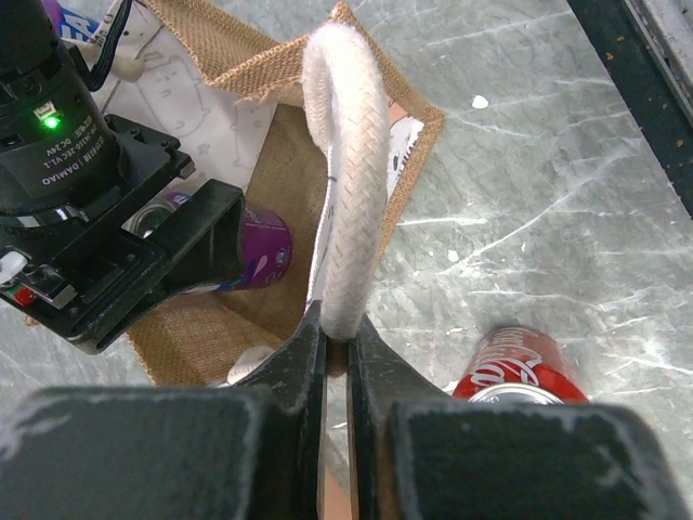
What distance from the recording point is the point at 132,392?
0.037 meters

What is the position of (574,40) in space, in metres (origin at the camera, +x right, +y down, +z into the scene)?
(0.145, -0.141, 0.265)

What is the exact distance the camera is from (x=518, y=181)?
28.0 cm

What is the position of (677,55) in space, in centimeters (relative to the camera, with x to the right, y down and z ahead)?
(19.5, -12.1, 24.6)

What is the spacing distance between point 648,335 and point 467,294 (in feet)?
0.357

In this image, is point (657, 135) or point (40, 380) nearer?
point (657, 135)

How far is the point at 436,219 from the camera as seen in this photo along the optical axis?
30.1 cm

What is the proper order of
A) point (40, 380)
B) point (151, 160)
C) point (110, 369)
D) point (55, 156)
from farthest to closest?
point (40, 380)
point (110, 369)
point (151, 160)
point (55, 156)

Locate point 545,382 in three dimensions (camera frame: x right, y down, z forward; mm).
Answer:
(84, 51, 177)

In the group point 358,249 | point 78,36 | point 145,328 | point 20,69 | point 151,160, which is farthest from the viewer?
point 78,36

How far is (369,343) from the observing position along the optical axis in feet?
0.350

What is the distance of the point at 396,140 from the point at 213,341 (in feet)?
0.575

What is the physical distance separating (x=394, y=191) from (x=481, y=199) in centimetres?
5.9

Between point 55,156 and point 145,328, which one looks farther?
point 145,328

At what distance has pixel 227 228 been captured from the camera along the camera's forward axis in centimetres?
22.8

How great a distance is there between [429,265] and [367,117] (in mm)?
223

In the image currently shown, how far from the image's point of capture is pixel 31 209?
6.37 inches

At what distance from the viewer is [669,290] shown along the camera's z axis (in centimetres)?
24.9

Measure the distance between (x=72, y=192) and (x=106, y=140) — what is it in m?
0.026

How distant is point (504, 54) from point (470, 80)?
2.6 centimetres

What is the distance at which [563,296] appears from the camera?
0.890ft

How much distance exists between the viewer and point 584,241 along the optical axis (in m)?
0.266

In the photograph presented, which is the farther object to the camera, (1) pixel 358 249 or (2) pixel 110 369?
(2) pixel 110 369
